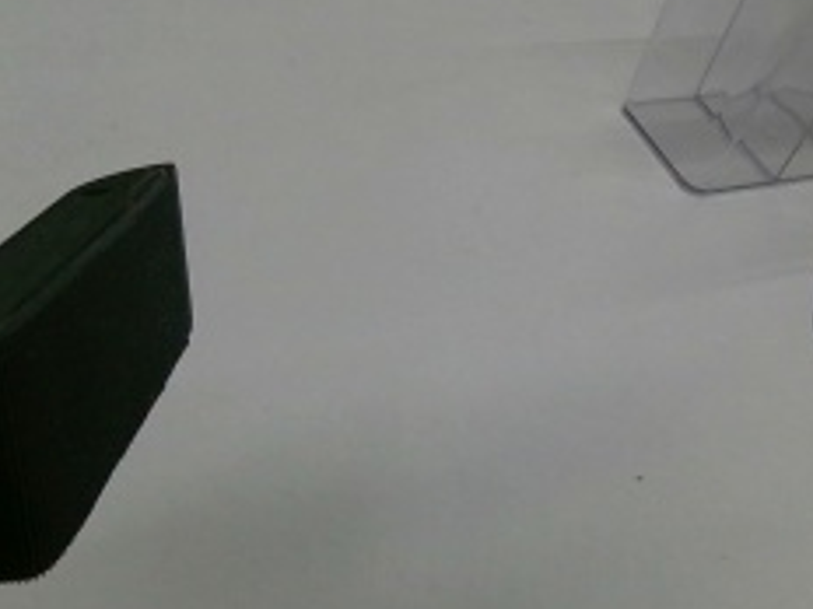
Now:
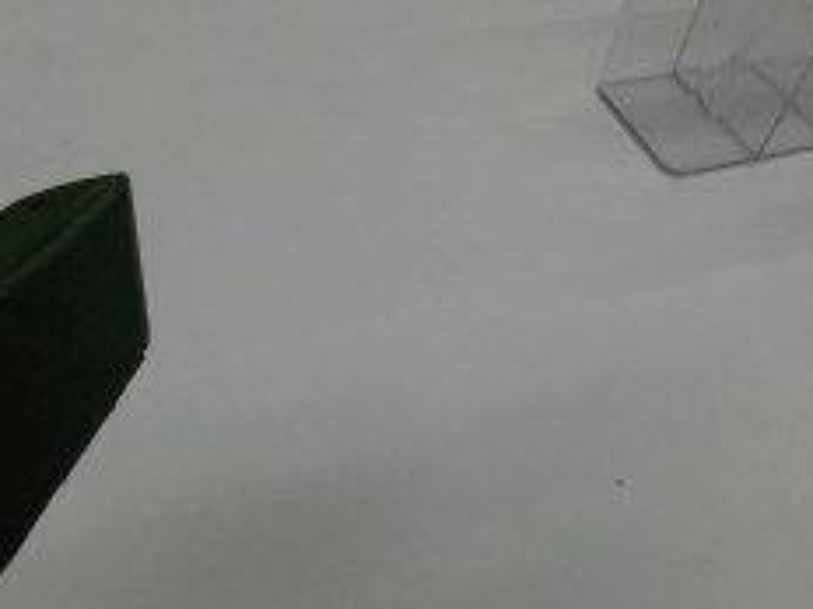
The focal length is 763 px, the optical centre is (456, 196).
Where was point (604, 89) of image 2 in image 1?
[630, 108]
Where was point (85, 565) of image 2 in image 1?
[129, 526]
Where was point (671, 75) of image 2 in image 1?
[695, 98]
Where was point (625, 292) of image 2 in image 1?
[645, 301]
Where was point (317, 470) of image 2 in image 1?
[349, 451]
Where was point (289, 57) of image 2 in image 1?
[327, 61]
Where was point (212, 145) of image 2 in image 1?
[253, 139]
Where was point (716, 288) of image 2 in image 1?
[732, 303]
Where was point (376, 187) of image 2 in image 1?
[409, 188]
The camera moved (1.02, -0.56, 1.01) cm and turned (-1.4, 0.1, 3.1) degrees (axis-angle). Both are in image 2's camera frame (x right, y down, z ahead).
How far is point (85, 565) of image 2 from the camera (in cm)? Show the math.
In image 1: (129, 526)
Lens distortion: small
Corrected for the turn = (129, 526) rotated by (1.4, -0.1, -3.1) degrees = (149, 521)
Disparity in x = 149 - 85 = 64 px
Pixels from centre = 149 - 456 = -307 px
Depth = (focal length · move right - pixels from centre · move ahead) / disparity = (763 · 1.02 - (-307) · 1.01) / 64 = (778.26 - (-310.07)) / 64 = 1088.33 / 64 = 17.0 cm
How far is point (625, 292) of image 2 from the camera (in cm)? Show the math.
In image 1: (645, 301)
Lens distortion: small
Corrected for the turn = (645, 301) rotated by (1.4, -0.1, -3.1) degrees = (648, 272)
Disparity in x = 648 - 625 = 23 px
Pixels from centre = 648 - 456 = 192 px
Depth = (focal length · move right - pixels from centre · move ahead) / disparity = (763 · 1.02 - 192 · 1.01) / 23 = (778.26 - 193.92) / 23 = 584.34 / 23 = 25.4 cm
